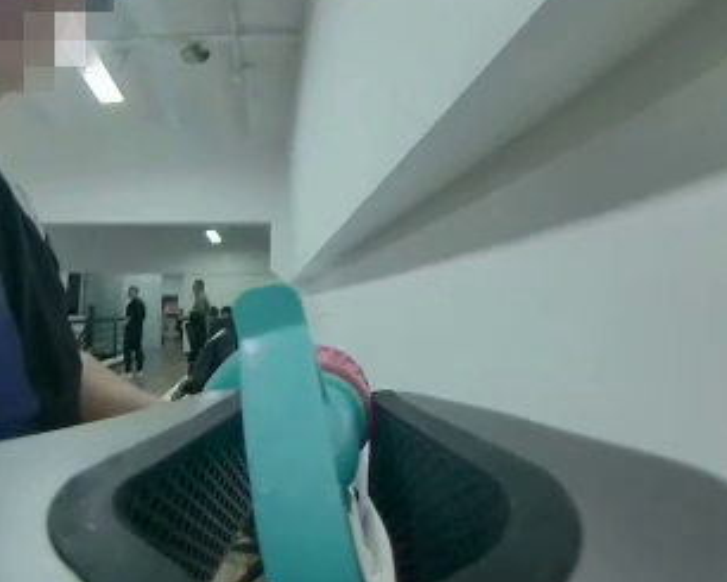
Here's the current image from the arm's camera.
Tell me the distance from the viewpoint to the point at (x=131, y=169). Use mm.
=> 3126 mm.
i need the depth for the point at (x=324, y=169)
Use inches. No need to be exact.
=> 52 in.
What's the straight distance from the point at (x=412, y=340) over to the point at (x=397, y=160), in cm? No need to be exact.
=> 58 cm.
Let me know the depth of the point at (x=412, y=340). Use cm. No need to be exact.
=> 103 cm.
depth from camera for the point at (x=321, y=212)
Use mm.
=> 1385 mm.
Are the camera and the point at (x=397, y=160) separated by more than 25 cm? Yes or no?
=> Yes.
